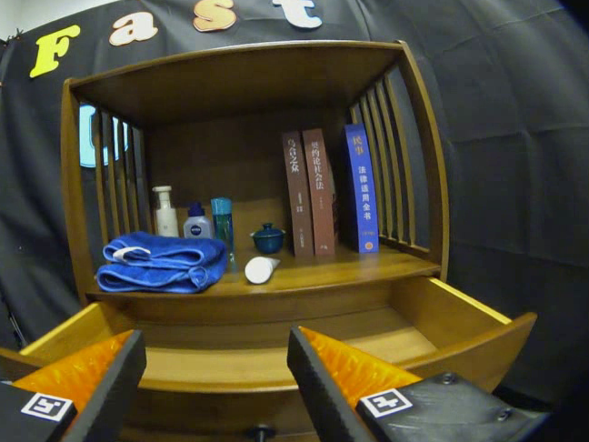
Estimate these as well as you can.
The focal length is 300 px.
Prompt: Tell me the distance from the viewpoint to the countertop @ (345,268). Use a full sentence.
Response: The picture puts the countertop @ (345,268) at a depth of 18.1 inches.

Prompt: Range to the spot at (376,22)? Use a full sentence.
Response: From the viewpoint of this photo, the spot at (376,22) is 41.4 inches away.

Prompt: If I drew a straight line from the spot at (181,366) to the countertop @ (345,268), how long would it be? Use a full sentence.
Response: The vector from the spot at (181,366) to the countertop @ (345,268) has a length of 11.7 inches.

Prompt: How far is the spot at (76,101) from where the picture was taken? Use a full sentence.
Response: The spot at (76,101) has a depth from the camera of 13.2 inches.

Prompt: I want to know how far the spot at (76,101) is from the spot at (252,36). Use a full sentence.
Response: A straight line from the spot at (76,101) to the spot at (252,36) would be 37.9 inches long.

